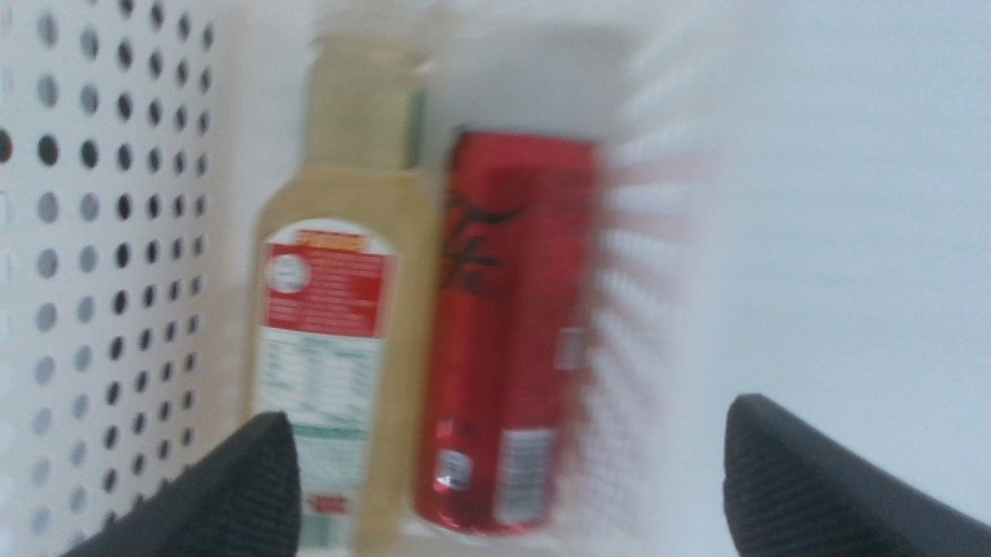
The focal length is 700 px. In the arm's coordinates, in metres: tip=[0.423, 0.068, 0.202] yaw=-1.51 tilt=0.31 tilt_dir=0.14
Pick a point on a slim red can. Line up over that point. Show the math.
Slim red can: pixel (511, 327)
Going straight down, the gripper lands at: (520, 348)
Error right in the picture ≈ -0.003 m
Error up in the picture ≈ 0.007 m
Picture right, in the arm's axes = (cos(yaw), sin(yaw)) = (cos(-1.51), sin(-1.51)) = (0.061, -0.998)
Picture up, in the arm's axes = (-sin(yaw), cos(yaw)) = (0.998, 0.061)
Move = error right · picture right + error up · picture up = -0.003 · (0.061, -0.998) + 0.007 · (0.998, 0.061) = (0.007, 0.003) m
New position = tip + move = (0.423, 0.068) + (0.007, 0.003) = (0.430, 0.071) m
Length of the move = √(0.007² + 0.003²) = 0.008 m
Lined up to begin with (within 0.02 m)? 0.008 < 0.02, so yes
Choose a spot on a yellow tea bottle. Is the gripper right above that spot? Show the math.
Yellow tea bottle: pixel (333, 294)
Going straight down, the gripper lands at: (520, 348)
Error right in the picture ≈ -0.058 m
Error up in the picture ≈ 0.023 m
Picture right, in the arm's axes = (cos(yaw), sin(yaw)) = (cos(-1.51), sin(-1.51)) = (0.061, -0.998)
Picture up, in the arm's axes = (-sin(yaw), cos(yaw)) = (0.998, 0.061)
Move = error right · picture right + error up · picture up = -0.058 · (0.061, -0.998) + 0.023 · (0.998, 0.061) = (0.019, 0.059) m
New position = tip + move = (0.423, 0.068) + (0.019, 0.059) = (0.442, 0.127) m
Length of the move = √(0.019² + 0.059²) = 0.062 m
Lined up (within 0.02 m)? 0.062 ≥ 0.02, so no
